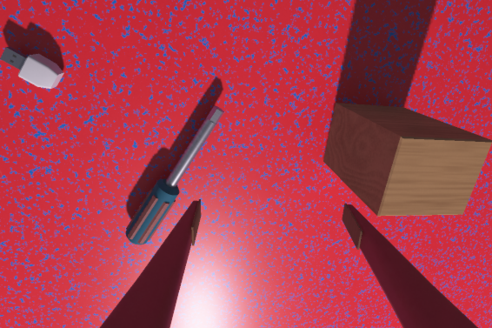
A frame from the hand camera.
The move that takes the tool tip to the block, in its own frame, is 0.073 m right, 0.012 m up and 0.028 m forward.
With the gripper as reference, the screwdriver sits to the left.
The distance from the fingertips to the plug is 0.156 m.
Relative to the gripper's fingertips, point (33, 239) is positioned 0.170 m left, 0.069 m down and 0.062 m forward.
The fingertips would draw even with the screwdriver after a forward move of 0.064 m.
Counting only the direction the gripper points, point (117, 264) is ahead of the jaw tips by 0.072 m.
Seen from the hand camera, aiming at point (117, 264) calls for a shift down.
